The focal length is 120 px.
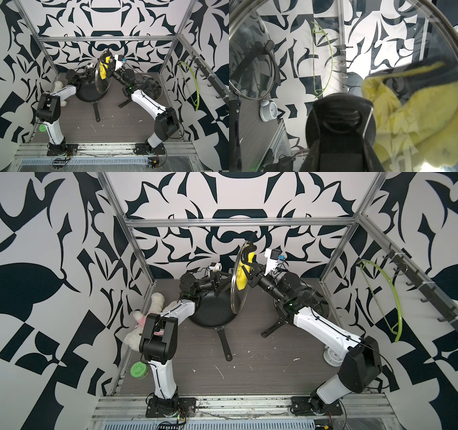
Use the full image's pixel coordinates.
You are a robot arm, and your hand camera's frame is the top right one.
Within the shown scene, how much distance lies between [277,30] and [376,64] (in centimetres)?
62.3

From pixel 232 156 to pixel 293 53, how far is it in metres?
0.518

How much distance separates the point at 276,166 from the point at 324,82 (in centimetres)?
44.8

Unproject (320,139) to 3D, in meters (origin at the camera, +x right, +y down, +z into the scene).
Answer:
(-0.017, 0.037, 0.088)

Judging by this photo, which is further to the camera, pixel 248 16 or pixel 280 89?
pixel 280 89

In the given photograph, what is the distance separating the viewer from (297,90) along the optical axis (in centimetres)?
72.7

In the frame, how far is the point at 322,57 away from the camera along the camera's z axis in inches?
27.21

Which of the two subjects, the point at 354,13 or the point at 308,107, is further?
the point at 308,107

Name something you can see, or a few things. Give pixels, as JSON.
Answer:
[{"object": "cloth", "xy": [422, 117]}]

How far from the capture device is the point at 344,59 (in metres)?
0.721

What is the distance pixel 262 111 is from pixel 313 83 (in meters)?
0.296

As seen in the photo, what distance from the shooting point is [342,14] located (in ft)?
2.100

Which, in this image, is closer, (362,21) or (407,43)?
(362,21)

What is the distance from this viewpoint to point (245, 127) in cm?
44.3

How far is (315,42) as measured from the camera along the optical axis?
2.160ft

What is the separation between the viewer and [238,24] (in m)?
0.112

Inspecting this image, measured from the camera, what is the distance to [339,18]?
64.4 cm

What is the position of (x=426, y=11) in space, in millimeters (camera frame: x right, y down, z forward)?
(87, -74, 122)
